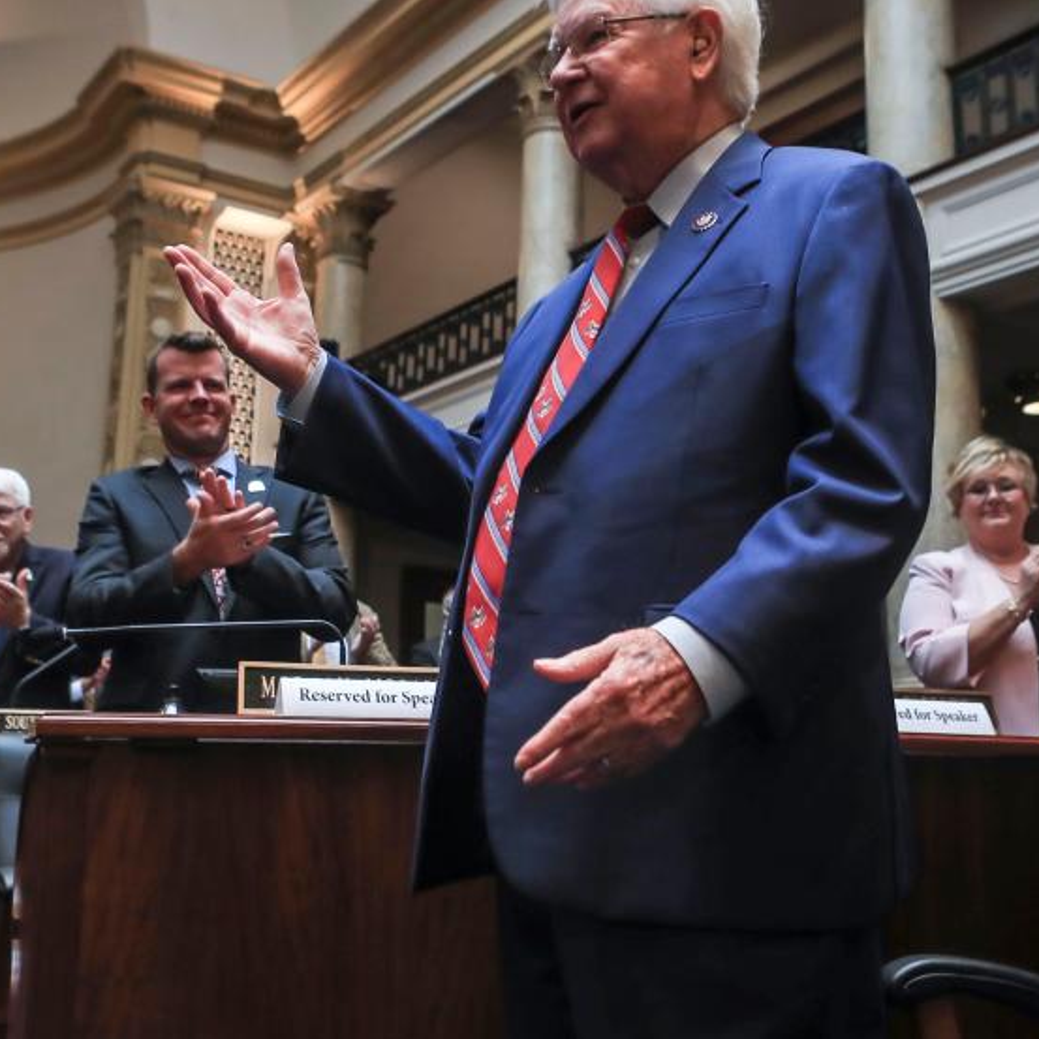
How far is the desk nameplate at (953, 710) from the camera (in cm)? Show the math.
Opposite edges: (895, 712), (994, 714)
Real span: about 15.4 cm
Apparent span = sqrt((994 - 895)^2 + (714 - 712)^2) = 99 px
Focal length: about 1450 px
Depth = focal length * real span / apparent span = 1450 * 15.4 / 99 = 225.6 cm
